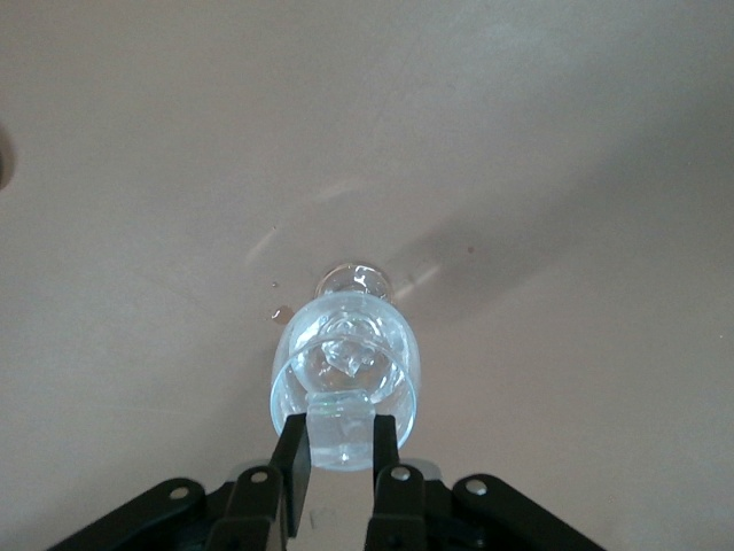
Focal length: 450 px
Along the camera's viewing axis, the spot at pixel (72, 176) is 36.2 centimeters out.
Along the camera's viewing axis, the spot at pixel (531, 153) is 35.9 centimeters out.
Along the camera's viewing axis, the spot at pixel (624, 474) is 40.8 centimeters out.
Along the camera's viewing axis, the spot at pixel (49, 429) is 40.0 centimeters out.
